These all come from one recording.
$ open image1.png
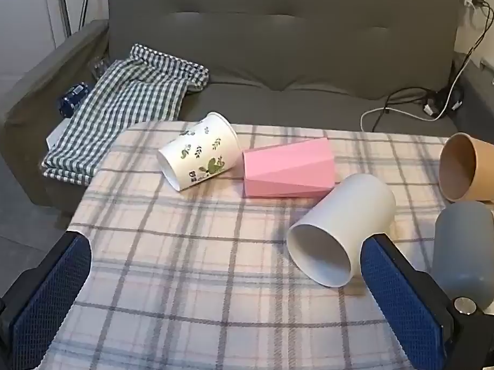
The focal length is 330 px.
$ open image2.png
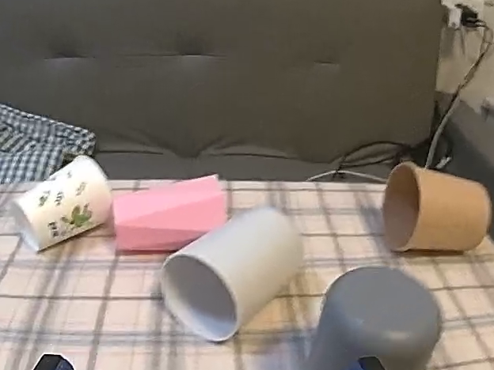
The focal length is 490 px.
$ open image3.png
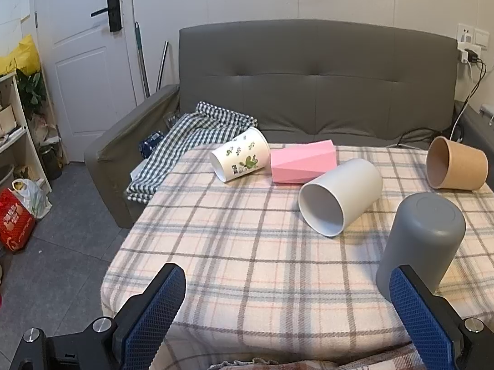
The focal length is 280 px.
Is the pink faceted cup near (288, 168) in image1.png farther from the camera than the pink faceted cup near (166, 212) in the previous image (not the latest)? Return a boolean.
False
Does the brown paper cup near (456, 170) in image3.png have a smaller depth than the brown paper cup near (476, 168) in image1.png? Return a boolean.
False
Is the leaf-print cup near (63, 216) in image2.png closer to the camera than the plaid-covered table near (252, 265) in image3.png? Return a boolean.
False
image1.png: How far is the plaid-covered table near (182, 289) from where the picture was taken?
About 27.5 centimeters
